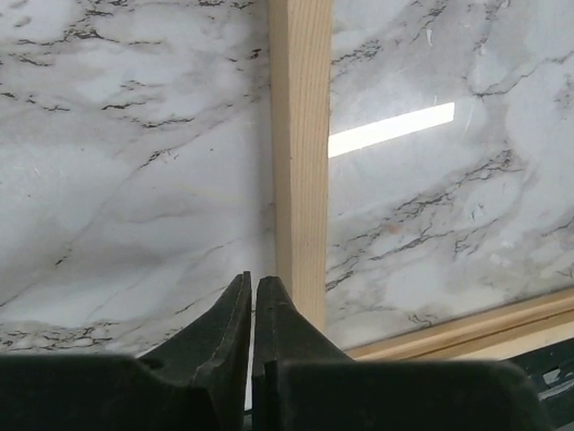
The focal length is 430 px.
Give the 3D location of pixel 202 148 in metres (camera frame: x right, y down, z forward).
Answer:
(-0.031, -0.024, 0.157)

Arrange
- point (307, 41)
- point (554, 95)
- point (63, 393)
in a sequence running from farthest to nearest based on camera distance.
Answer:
point (554, 95) → point (307, 41) → point (63, 393)

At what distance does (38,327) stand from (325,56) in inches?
5.83

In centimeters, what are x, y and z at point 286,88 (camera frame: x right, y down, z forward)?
(0.0, -4.2, 14.4)

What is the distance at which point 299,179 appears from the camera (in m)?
0.158

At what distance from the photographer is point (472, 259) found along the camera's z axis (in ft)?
0.766

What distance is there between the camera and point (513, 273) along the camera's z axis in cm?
25.1

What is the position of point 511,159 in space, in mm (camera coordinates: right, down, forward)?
(111, -27, 212)

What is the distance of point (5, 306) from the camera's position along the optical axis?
155 millimetres

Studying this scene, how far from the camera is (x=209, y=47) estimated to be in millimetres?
144

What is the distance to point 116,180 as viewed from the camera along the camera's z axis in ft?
0.495

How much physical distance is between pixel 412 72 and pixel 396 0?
28mm

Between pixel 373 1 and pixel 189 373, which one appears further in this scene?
pixel 373 1

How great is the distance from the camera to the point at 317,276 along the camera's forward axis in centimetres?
18.1

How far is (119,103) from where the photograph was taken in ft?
0.462

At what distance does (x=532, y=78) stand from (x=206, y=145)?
0.493 ft

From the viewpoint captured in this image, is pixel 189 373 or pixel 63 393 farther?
pixel 189 373

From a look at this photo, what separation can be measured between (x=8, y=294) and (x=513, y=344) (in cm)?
25.9

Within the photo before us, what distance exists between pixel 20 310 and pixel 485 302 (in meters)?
0.241

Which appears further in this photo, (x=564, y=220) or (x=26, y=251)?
(x=564, y=220)

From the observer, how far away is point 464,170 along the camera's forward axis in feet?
0.672

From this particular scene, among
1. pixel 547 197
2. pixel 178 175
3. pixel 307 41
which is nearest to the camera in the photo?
pixel 307 41

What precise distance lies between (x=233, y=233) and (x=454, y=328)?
0.491ft
